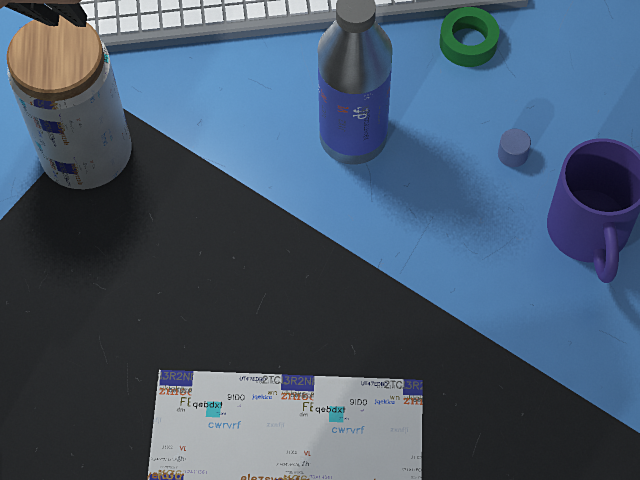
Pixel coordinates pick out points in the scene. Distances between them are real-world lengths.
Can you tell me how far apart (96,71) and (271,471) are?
1.097 feet

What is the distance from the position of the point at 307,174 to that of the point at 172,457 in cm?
27.1

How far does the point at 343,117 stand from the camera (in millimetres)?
1107

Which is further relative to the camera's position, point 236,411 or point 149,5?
point 149,5

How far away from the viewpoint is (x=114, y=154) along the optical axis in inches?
44.71

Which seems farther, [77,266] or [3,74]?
[3,74]

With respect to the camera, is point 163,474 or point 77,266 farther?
point 77,266

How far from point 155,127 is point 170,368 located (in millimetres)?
226

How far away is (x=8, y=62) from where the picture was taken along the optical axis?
1.042 meters

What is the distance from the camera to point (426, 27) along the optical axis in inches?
48.66

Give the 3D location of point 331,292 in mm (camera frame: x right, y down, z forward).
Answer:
(9, 43, 1118)

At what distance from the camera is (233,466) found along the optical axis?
1052 mm

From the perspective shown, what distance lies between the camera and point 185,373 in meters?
1.087

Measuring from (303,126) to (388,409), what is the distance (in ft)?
0.883

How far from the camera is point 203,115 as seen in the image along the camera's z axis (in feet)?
3.926

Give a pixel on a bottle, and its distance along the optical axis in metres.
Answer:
(354, 84), 1.061 metres

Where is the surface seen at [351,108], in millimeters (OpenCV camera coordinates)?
(25, -105, 1092)

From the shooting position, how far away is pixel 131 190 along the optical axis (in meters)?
1.163
